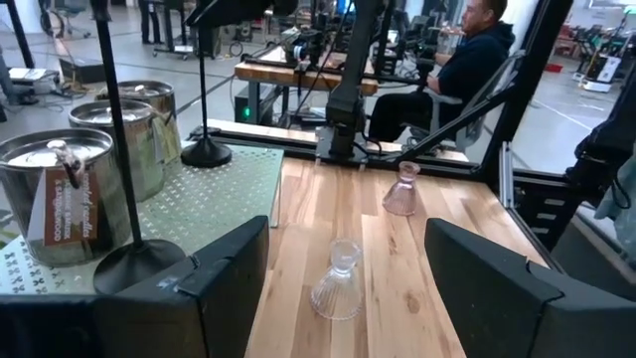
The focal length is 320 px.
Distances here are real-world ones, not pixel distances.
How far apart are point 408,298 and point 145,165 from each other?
15.19 inches

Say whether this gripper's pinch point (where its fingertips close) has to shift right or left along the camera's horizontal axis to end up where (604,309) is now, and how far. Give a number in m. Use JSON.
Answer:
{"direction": "right", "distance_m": 0.031}

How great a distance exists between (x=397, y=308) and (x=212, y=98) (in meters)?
3.474

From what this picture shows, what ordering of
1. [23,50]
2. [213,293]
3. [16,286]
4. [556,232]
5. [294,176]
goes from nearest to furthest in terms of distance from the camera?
[213,293] → [16,286] → [294,176] → [556,232] → [23,50]

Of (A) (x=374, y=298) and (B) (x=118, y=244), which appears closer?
(B) (x=118, y=244)

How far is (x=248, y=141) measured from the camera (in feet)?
2.689

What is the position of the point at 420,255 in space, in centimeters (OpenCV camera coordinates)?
(17.3, 12.6, 55.4)

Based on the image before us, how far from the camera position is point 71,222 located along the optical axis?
8.91 inches

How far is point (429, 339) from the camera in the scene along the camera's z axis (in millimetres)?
408

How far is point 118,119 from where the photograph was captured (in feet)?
0.674

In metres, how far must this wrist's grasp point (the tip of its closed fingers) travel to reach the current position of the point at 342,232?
0.486

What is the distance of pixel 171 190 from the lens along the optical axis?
0.394m

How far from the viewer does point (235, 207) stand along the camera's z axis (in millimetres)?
381

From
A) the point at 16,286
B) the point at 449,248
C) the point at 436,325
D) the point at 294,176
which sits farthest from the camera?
the point at 294,176

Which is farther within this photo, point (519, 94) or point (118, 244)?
point (519, 94)

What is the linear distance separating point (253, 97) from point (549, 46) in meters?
1.429

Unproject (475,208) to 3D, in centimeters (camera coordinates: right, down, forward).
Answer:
(35.6, 6.0, 73.6)

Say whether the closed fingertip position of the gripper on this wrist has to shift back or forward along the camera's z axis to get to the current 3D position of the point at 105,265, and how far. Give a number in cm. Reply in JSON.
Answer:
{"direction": "forward", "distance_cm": 15.8}

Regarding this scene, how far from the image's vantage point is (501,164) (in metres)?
0.851

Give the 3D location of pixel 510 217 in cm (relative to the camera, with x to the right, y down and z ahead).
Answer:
(43.0, 7.9, 72.4)

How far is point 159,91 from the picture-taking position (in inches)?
16.45

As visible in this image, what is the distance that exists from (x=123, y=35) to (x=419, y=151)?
19.096ft

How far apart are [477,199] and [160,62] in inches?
184.61

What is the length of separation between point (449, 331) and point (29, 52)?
4461 mm

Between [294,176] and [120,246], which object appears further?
[294,176]

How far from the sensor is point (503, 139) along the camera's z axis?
829 millimetres

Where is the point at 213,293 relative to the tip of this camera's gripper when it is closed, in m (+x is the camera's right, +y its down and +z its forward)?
(-0.032, 0.003, -0.045)
